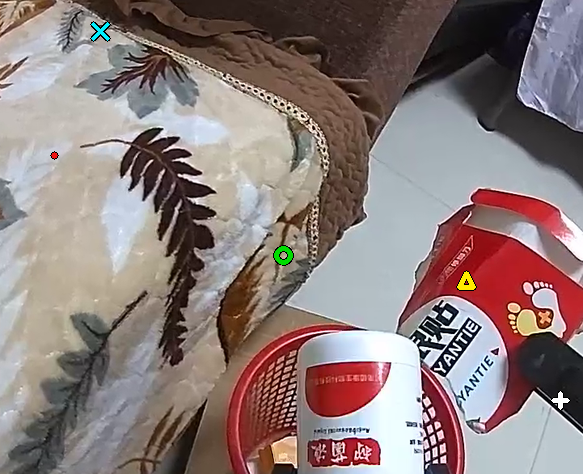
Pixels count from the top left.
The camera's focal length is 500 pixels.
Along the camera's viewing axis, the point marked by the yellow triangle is 180 millimetres out.
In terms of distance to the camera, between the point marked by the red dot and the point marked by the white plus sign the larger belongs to the point marked by the red dot.
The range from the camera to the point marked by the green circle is 473 millimetres.
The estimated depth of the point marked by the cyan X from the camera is 515 millimetres.
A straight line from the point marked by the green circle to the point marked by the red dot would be 230 millimetres long.
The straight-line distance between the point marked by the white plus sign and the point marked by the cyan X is 572 millimetres.
